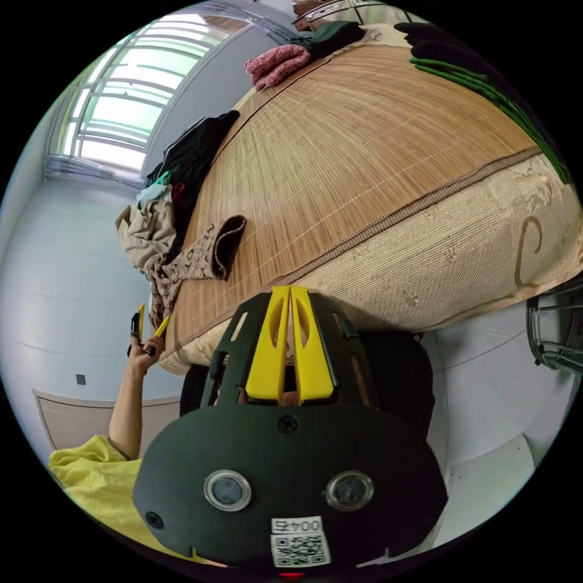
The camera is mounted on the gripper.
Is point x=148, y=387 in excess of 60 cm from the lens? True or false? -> True.
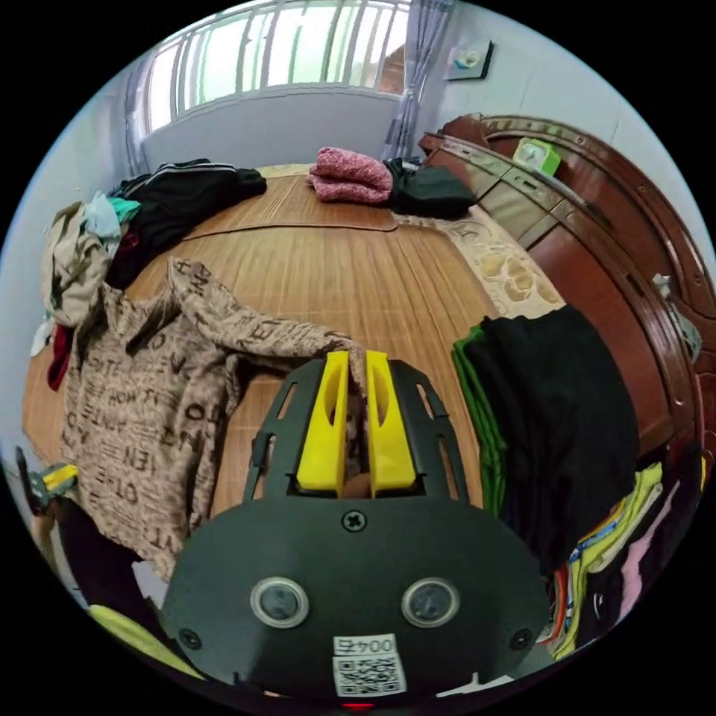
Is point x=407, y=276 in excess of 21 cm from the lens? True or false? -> True.
